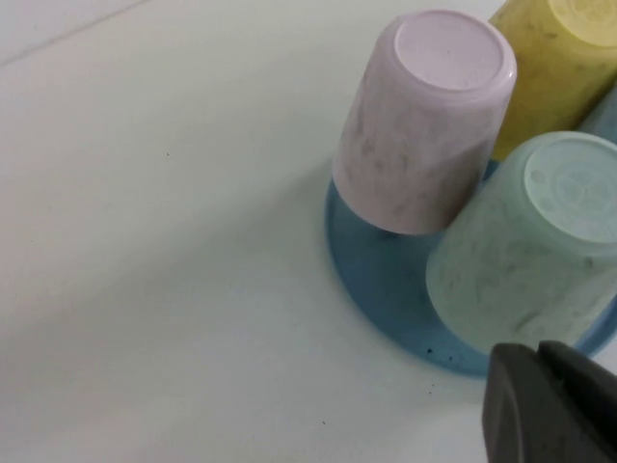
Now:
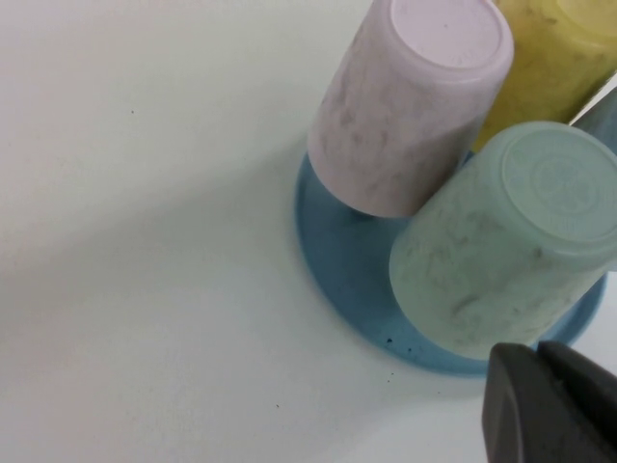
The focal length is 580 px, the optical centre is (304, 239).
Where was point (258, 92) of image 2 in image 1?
[282, 129]
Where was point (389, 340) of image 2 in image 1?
[430, 350]
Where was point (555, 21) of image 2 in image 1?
[556, 35]
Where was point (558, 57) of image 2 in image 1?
[561, 67]
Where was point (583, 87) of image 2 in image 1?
[589, 91]
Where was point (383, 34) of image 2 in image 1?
[392, 68]
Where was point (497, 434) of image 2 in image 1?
on the gripper
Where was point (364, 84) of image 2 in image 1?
[380, 114]
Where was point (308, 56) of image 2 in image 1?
[326, 89]
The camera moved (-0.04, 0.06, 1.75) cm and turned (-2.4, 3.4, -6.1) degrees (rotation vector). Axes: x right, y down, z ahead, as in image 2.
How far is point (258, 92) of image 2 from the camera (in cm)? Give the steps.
Match in image 1: (282, 129)
Lens distortion: small
With the camera's turn undone = (282, 129) rotated by (2.4, -3.4, 6.1) degrees = (260, 100)
Shift in y = 100 - 92 = 8 px, too small to triangulate
Depth by eye: about 40.2 cm
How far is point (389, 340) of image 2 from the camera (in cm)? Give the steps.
Match in image 1: (430, 350)
Lens distortion: small
With the camera's turn undone = (430, 350) rotated by (2.4, -3.4, 6.1) degrees = (383, 335)
Shift in x = 383 - 389 = -6 px, too small to triangulate
Depth by eye: about 32.6 cm
